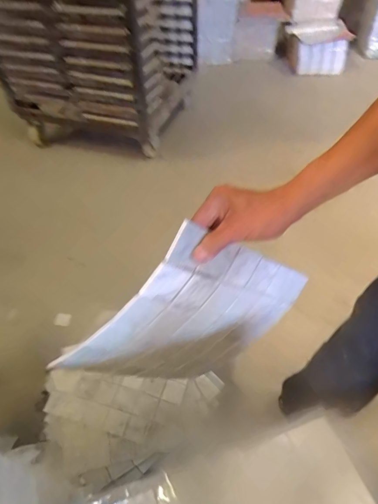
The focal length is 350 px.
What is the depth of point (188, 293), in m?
0.48
